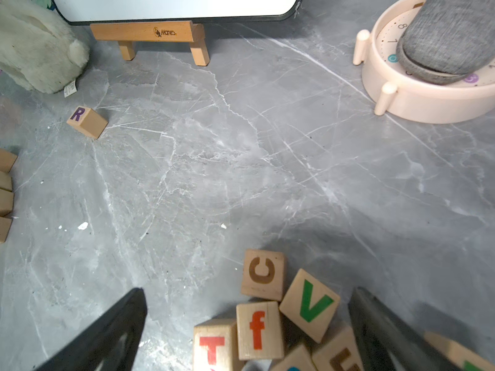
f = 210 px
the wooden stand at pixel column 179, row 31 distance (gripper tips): 293 millimetres
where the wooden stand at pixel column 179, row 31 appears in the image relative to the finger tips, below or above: above
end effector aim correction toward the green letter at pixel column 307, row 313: right 42 millimetres, down 44 millimetres
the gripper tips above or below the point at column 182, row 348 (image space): above
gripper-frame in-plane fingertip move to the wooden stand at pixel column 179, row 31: left 80 millimetres, up 129 millimetres
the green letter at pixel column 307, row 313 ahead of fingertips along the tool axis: 23 millimetres
